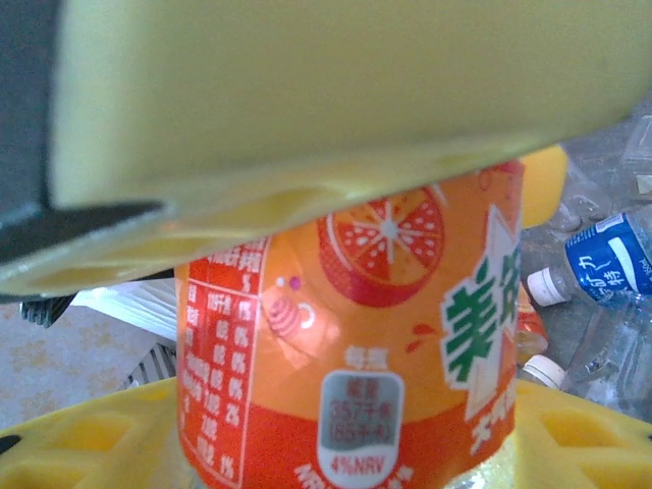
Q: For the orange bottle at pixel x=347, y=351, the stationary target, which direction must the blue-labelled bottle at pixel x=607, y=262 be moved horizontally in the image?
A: left
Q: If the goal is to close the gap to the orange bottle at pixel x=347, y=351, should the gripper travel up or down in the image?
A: up
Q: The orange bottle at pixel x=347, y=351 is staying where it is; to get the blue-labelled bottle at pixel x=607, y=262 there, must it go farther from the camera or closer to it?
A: closer
